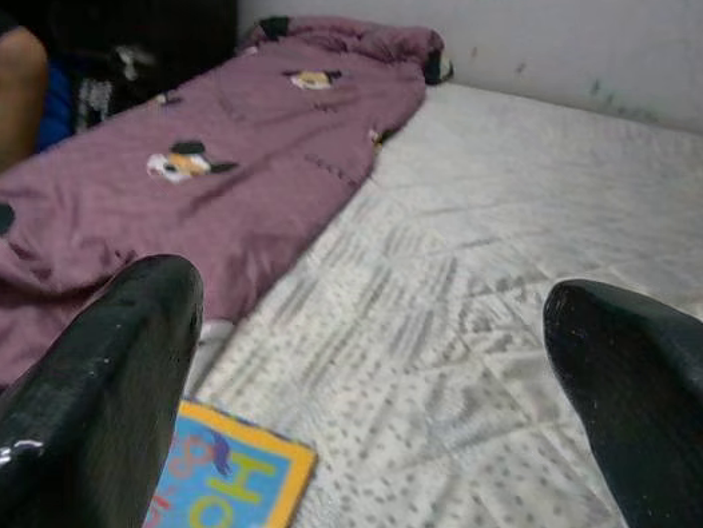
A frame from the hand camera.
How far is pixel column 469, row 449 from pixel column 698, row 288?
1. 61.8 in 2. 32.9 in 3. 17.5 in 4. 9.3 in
3.
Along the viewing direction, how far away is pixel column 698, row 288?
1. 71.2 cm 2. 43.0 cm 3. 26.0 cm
1.
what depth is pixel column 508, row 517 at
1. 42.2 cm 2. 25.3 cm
1.
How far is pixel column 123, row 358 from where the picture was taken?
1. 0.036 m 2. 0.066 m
2.
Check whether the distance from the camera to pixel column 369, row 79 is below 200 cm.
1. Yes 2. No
1.
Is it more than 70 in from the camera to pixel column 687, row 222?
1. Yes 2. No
2.
